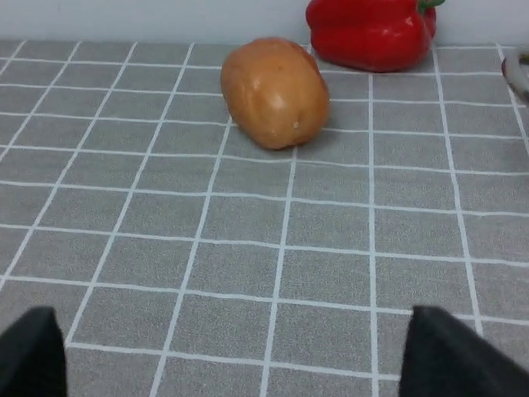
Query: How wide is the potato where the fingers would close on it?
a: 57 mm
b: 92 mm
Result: a
